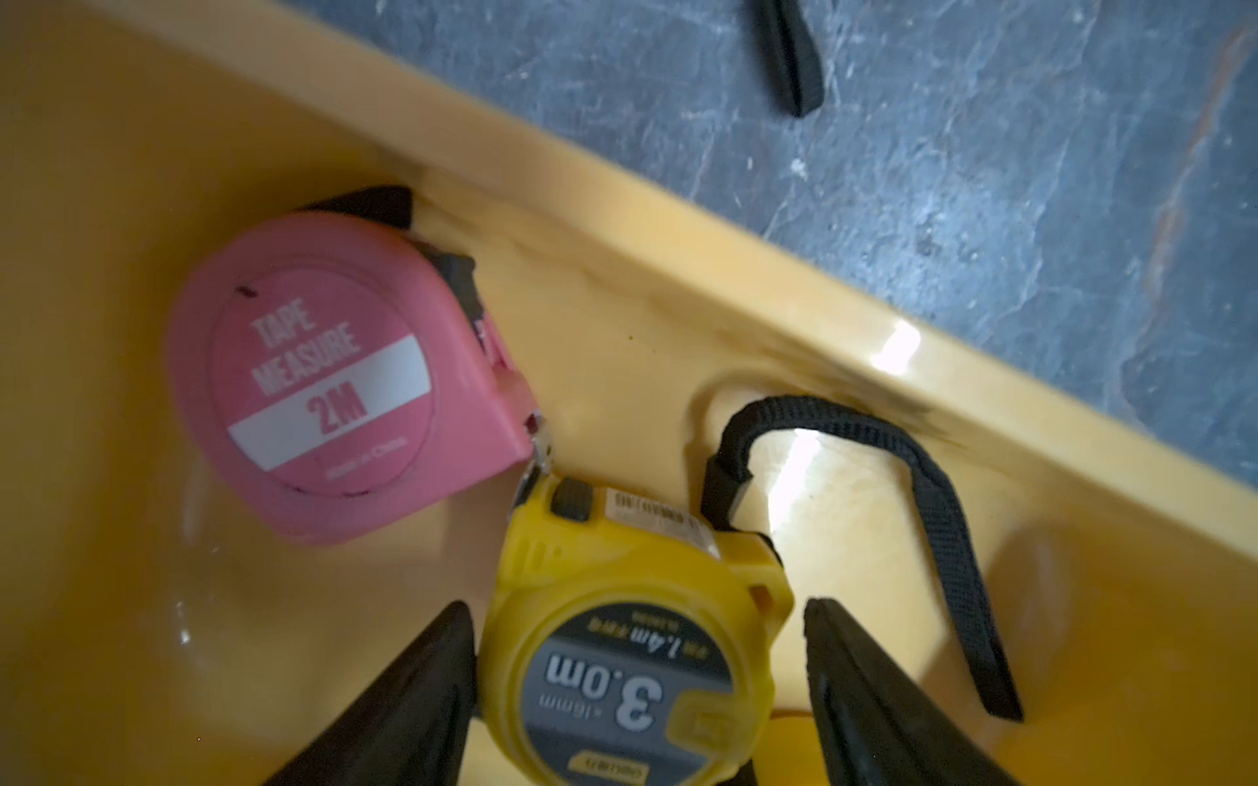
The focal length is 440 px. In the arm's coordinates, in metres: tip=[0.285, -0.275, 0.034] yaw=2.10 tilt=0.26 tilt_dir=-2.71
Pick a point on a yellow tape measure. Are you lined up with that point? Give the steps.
Yellow tape measure: pixel (639, 610)
Where the gripper would land: (635, 629)
Error right in the image ~ 0.000 m
Error up in the image ~ 0.018 m
Image right, in the arm's axes = (cos(yaw), sin(yaw)) = (cos(2.10), sin(2.10)) = (-0.505, 0.863)
Image up, in the arm's axes = (-sin(yaw), cos(yaw)) = (-0.863, -0.505)
Move = error right * image right + error up * image up = 0.000 * (-0.505, 0.863) + 0.018 * (-0.863, -0.505) = (-0.016, -0.009) m
Target = tip + move = (0.285, -0.275) + (-0.016, -0.009) = (0.269, -0.284) m
Length of the move = sqrt((-0.016)**2 + (-0.009)**2) = 0.018 m
Lined up (within 0.02 m)? 0.018 < 0.02, so yes
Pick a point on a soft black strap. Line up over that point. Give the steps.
Soft black strap: pixel (775, 413)
Where the gripper would land: (635, 629)
Error right in the image ~ 0.032 m
Error up in the image ~ 0.043 m
Image right, in the arm's axes = (cos(yaw), sin(yaw)) = (cos(2.10), sin(2.10)) = (-0.505, 0.863)
Image up, in the arm's axes = (-sin(yaw), cos(yaw)) = (-0.863, -0.505)
Move = error right * image right + error up * image up = 0.032 * (-0.505, 0.863) + 0.043 * (-0.863, -0.505) = (-0.053, 0.006) m
Target = tip + move = (0.285, -0.275) + (-0.053, 0.006) = (0.232, -0.269) m
Length of the move = sqrt((-0.053)**2 + 0.006**2) = 0.053 m
Lined up before the move (within 0.02 m)? 0.053 >= 0.02, so no
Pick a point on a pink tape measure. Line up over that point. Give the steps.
Pink tape measure: pixel (356, 402)
Where the gripper would land: (635, 629)
Error right in the image ~ -0.050 m
Error up in the image ~ 0.050 m
Image right, in the arm's axes = (cos(yaw), sin(yaw)) = (cos(2.10), sin(2.10)) = (-0.505, 0.863)
Image up, in the arm's axes = (-sin(yaw), cos(yaw)) = (-0.863, -0.505)
Move = error right * image right + error up * image up = -0.050 * (-0.505, 0.863) + 0.050 * (-0.863, -0.505) = (-0.018, -0.068) m
Target = tip + move = (0.285, -0.275) + (-0.018, -0.068) = (0.267, -0.343) m
Length of the move = sqrt((-0.018)**2 + (-0.068)**2) = 0.070 m
Lined up before the move (within 0.02 m)? 0.070 >= 0.02, so no
